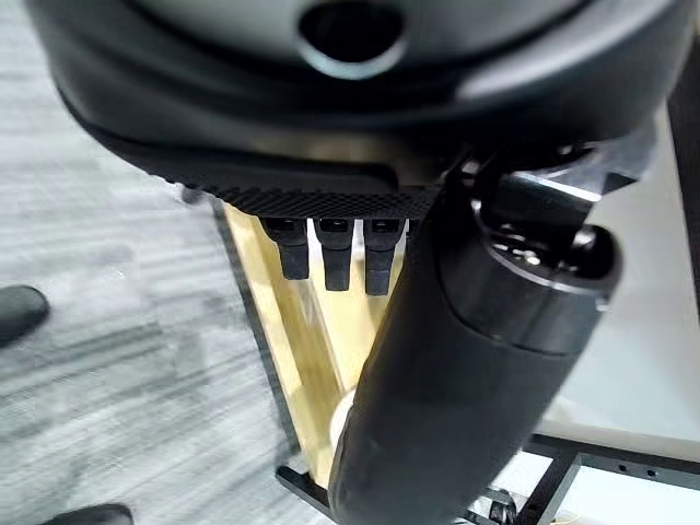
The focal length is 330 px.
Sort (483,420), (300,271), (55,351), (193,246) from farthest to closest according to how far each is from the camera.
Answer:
(193,246) → (55,351) → (300,271) → (483,420)

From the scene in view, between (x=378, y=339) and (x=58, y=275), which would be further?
(x=58, y=275)

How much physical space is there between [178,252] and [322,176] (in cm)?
63.1

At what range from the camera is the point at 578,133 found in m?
0.048

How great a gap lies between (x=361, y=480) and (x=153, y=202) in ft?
2.103

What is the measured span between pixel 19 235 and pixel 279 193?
2.028ft

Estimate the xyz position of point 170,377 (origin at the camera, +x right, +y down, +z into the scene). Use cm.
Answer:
(-33.6, 17.6, 56.9)

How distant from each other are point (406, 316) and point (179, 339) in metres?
0.628

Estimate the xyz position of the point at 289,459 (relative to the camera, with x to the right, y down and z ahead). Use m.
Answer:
(-0.160, 0.381, 0.686)

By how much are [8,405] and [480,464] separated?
2.107 ft

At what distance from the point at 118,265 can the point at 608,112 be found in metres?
0.659

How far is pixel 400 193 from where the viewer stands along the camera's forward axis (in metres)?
0.067

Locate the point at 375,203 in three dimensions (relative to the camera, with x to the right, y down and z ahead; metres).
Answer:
(0.002, -0.016, 0.076)

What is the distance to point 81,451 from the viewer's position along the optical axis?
0.485 meters

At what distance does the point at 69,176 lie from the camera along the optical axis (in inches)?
20.15

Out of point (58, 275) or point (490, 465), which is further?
point (58, 275)

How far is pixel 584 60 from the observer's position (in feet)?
0.133

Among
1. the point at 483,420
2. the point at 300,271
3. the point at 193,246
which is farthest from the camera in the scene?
the point at 193,246

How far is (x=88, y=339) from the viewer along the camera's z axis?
50.4cm

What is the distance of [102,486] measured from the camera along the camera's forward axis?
1.624 feet

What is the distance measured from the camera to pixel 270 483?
2.154 feet

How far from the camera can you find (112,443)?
1.672 feet
